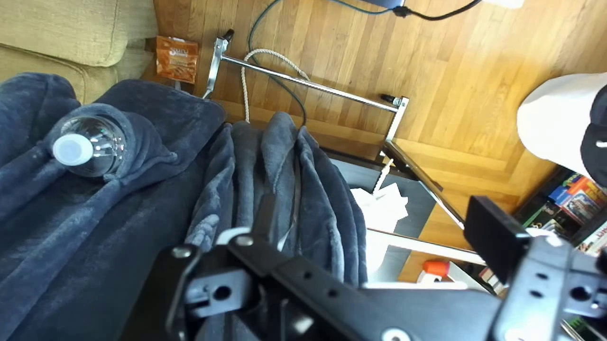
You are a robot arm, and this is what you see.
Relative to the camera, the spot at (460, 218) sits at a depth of 0.85 meters.
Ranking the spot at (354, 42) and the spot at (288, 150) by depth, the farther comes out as the spot at (354, 42).
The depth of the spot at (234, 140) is 0.70 meters.
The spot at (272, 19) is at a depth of 1.25 meters.
